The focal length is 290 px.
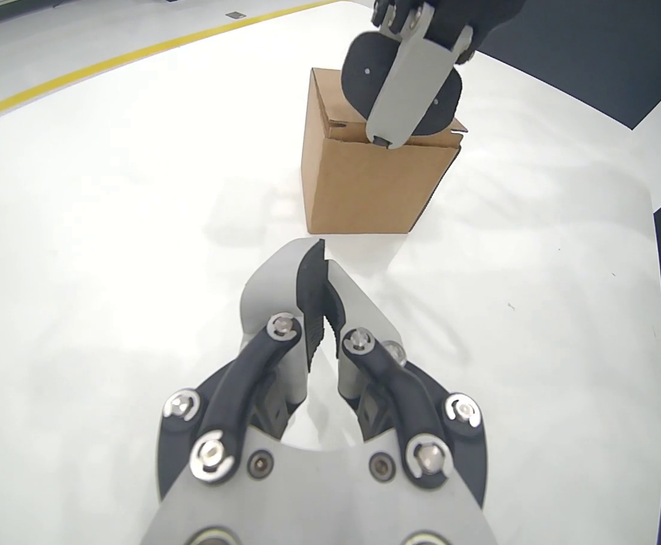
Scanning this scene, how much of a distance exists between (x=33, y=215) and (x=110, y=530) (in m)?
0.210

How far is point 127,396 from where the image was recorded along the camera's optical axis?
143 mm

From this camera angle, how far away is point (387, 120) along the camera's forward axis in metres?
0.132

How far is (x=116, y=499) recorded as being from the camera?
120mm

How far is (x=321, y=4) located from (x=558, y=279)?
10.823 feet

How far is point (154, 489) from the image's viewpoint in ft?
0.411

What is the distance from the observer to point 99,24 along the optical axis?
1.651m

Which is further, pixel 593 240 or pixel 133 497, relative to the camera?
pixel 593 240

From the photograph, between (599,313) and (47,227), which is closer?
(47,227)

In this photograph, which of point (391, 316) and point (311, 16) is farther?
point (311, 16)

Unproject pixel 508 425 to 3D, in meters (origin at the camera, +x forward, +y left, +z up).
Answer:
(0.167, -0.104, -0.090)

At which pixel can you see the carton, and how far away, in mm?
[366,191], 191 mm

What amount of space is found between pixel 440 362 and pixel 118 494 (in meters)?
0.182

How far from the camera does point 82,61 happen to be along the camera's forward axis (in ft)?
4.610

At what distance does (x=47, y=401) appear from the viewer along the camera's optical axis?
13.4 centimetres

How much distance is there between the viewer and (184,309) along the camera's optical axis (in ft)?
0.566

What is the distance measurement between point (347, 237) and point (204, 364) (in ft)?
0.435

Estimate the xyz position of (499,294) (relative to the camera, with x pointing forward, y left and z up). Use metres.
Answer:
(0.216, -0.127, -0.016)
